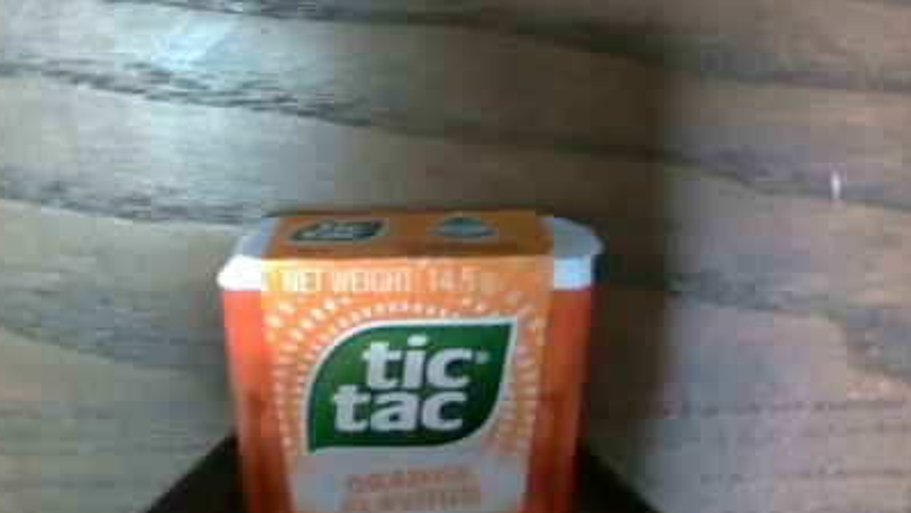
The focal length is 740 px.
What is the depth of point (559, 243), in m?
0.075
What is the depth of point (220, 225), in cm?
8.7
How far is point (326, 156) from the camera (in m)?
0.085
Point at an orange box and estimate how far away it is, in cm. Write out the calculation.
Position in the image: (410, 314)
Endpoints: (236, 416), (577, 416)
Apparent size = 577 - 236 = 341 px
Physical size ~ 3.5 cm
Depth = focal length * physical size / apparent size = 740 * 3.5 / 341 = 7.6 cm
